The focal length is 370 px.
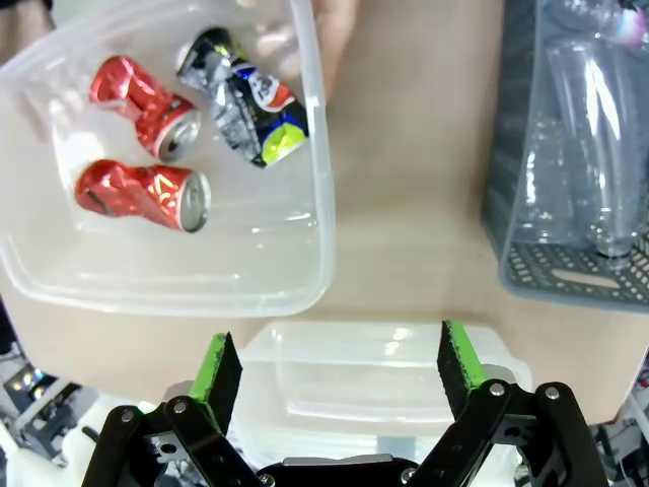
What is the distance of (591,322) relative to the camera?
0.379m

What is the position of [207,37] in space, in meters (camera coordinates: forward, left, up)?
(0.210, 0.079, 0.144)

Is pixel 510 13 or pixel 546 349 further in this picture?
pixel 546 349

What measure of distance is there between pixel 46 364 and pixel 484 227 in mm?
867

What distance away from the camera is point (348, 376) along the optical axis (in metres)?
0.464

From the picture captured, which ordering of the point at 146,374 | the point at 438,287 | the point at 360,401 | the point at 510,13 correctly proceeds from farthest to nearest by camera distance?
the point at 146,374
the point at 360,401
the point at 438,287
the point at 510,13

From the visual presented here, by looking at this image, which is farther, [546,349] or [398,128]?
[546,349]

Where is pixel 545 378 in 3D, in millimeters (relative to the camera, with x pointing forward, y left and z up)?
(417, -299, -173)

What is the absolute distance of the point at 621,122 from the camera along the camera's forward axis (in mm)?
287

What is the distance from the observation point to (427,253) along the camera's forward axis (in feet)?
1.267

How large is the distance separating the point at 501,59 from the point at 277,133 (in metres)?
0.240

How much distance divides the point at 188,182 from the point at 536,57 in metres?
0.266

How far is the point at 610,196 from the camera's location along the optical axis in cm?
31.9

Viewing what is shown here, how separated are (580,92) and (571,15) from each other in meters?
0.085

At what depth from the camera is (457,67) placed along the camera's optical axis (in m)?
0.312

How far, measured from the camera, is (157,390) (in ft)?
1.808

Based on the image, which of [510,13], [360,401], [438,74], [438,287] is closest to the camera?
[510,13]

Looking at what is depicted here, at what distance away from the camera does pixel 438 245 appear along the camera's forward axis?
380 mm

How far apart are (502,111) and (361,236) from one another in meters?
0.194

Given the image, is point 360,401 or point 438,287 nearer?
point 438,287

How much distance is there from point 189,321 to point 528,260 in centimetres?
42.4

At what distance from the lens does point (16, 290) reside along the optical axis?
0.551 meters

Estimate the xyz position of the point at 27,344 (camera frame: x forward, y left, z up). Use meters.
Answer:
(0.611, 0.664, -0.208)
